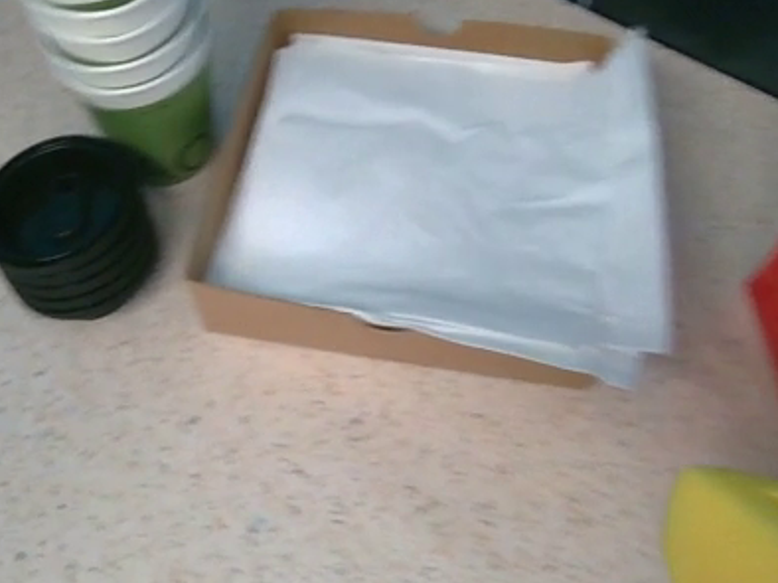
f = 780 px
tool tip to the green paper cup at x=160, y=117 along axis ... 348mm
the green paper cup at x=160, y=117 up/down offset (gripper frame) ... down by 69mm
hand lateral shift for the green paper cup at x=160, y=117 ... left by 85mm
